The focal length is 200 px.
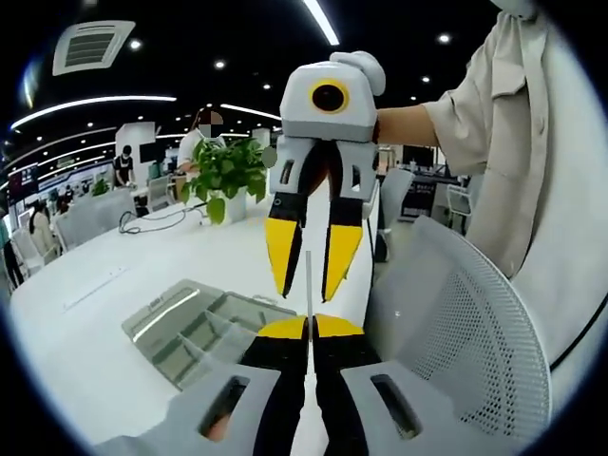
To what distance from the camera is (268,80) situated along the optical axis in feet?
12.06

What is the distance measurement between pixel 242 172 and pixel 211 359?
59.3 cm

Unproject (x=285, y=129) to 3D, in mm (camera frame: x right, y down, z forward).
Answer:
(-20, -83, 155)

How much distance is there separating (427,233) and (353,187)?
6.98 inches

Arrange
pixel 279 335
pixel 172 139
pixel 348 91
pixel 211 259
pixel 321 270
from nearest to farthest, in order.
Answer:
1. pixel 279 335
2. pixel 348 91
3. pixel 321 270
4. pixel 211 259
5. pixel 172 139

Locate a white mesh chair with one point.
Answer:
(456, 332)

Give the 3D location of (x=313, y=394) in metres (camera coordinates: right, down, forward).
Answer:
(0.004, 0.180, 0.160)

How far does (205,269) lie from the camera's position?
1.322 feet

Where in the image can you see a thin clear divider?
(309, 286)

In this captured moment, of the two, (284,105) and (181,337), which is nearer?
(284,105)

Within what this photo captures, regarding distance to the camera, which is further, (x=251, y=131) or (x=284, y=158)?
(x=251, y=131)

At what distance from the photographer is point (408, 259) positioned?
0.27 metres

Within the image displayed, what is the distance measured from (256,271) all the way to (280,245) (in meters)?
0.31

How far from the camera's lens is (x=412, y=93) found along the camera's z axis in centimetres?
372.5

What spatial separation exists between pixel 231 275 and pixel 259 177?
15.56 inches

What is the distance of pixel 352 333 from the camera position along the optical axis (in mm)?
82

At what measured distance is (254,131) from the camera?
17.347 ft

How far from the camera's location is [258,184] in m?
0.68

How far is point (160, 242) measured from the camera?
1.748ft
